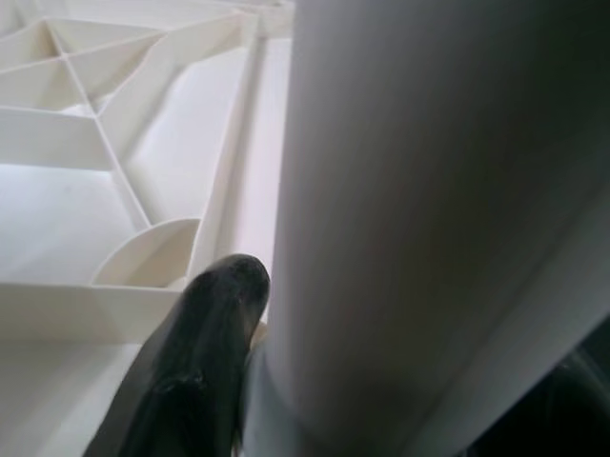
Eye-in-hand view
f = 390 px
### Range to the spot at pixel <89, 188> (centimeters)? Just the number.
22.5

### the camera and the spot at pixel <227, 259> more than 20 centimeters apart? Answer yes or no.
no

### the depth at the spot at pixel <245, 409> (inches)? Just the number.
2.6

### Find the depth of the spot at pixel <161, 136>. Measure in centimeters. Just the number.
28.9

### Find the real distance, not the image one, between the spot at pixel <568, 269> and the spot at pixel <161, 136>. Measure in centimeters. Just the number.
28.8

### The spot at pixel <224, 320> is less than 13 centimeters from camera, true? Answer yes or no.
yes

